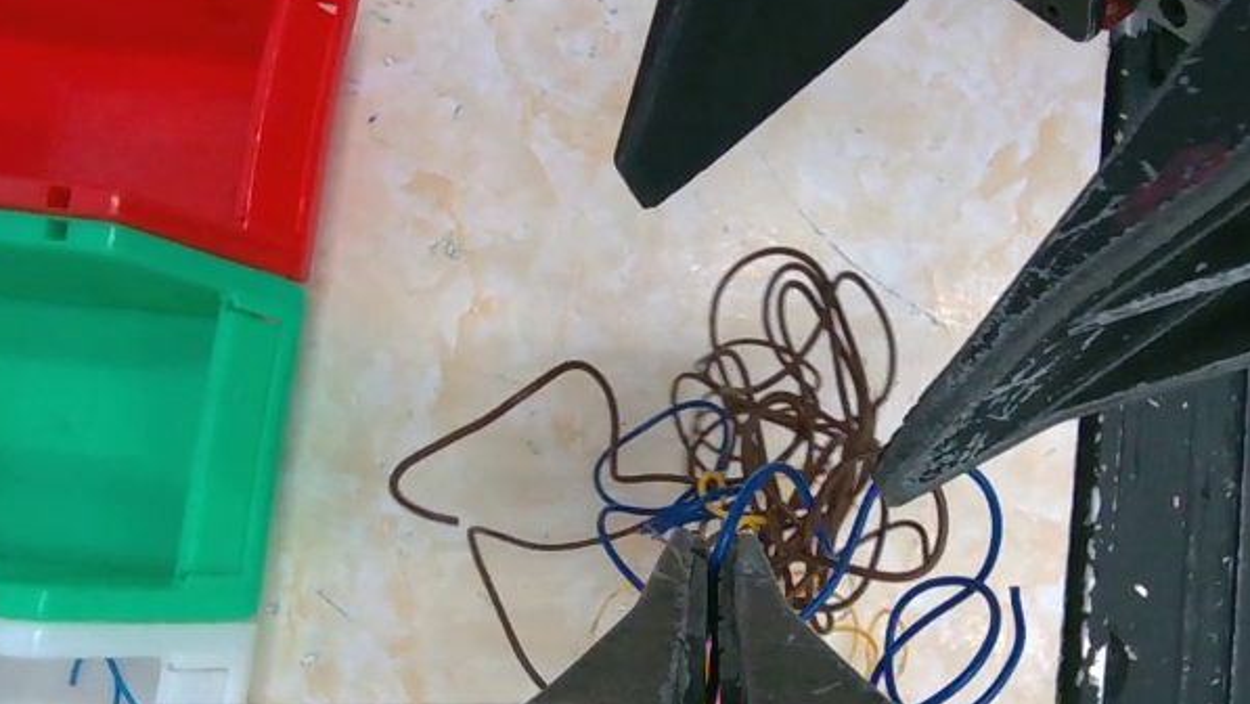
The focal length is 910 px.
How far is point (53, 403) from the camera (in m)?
0.341
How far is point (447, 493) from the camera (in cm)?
35.2
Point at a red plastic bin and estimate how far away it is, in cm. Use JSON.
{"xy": [88, 76], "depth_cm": 35.7}
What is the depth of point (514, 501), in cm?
35.3
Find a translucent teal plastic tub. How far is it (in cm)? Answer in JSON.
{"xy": [57, 355], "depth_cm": 34.3}
